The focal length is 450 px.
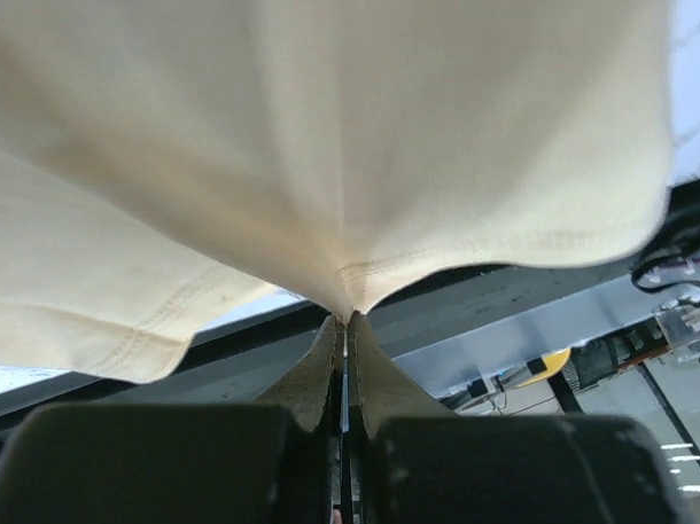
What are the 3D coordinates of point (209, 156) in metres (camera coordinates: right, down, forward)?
(-0.032, -0.024, 0.102)

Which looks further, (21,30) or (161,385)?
(161,385)

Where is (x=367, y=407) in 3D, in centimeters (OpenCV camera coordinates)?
(0.3, 2.5, 7.6)

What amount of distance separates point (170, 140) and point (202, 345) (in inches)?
5.60

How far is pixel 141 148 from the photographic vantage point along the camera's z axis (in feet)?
0.314

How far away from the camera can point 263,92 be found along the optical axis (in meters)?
0.089

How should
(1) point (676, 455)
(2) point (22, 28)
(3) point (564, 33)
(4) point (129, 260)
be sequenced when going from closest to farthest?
(2) point (22, 28)
(3) point (564, 33)
(4) point (129, 260)
(1) point (676, 455)

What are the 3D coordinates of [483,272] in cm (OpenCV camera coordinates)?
(7.5, 0.6, 25.3)

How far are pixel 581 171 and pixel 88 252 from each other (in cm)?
14.3

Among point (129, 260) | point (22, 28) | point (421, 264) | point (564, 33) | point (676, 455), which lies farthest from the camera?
point (676, 455)

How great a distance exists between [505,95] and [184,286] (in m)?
0.106

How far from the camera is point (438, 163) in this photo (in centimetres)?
12.4

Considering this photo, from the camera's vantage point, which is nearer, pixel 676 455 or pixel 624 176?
pixel 624 176

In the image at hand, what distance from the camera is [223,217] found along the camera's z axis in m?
0.120

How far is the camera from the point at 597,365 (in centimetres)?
348.4

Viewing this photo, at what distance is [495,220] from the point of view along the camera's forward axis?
151 mm

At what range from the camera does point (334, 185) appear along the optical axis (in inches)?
4.69

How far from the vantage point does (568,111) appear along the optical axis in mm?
121

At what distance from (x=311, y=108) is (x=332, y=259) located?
54mm

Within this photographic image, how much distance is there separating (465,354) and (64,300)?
390 mm

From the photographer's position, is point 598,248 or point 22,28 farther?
point 598,248

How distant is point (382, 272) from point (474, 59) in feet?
0.236

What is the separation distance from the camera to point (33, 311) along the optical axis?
126 millimetres
